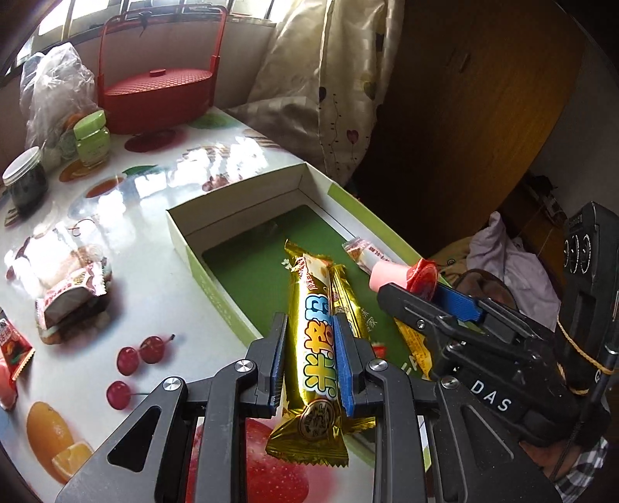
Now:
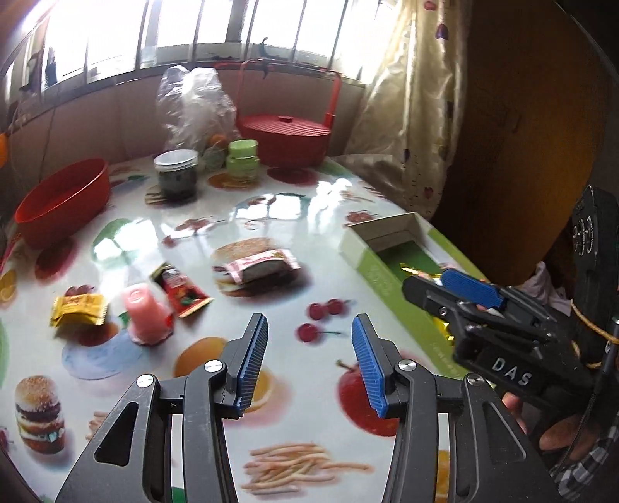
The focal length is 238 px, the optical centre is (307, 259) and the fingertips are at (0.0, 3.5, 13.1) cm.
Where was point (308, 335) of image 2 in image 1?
[120, 400]
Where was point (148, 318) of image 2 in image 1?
out of view
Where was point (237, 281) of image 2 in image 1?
[43, 326]
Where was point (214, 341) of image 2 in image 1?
[42, 406]
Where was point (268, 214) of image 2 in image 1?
[97, 208]
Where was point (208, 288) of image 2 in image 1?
[32, 334]
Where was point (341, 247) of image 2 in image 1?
[172, 241]
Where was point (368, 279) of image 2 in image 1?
[205, 293]
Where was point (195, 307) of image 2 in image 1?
[22, 365]
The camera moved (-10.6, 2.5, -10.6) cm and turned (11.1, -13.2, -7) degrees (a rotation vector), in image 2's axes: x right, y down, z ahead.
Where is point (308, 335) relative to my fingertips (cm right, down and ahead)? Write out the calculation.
Same point in image 1: (120, 400)
Lens distortion: too large to triangulate
Depth by eye: about 20.9 cm
Right of the camera: about 0.1 cm
Down from the camera: about 6.9 cm
From the fingertips = (right, down, depth) - fingertips = (0.1, 6.9, 20.9) - (0.0, 3.5, 13.1) = (0.1, 3.4, 7.8) cm
If I closed now, would that point be between the fingertips? no
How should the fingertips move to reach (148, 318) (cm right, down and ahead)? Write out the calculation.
Same point in image 1: out of view, so can't triangulate
Depth by eye: about 15.8 cm
Right of the camera: about -12.9 cm
Down from the camera: about 4.8 cm
From the fingertips = (right, down, depth) - fingertips = (-12.9, 4.8, 15.8) - (0.0, 3.5, 13.1) = (-12.9, 1.3, 2.7) cm
If I closed now, would that point be between the fingertips? no
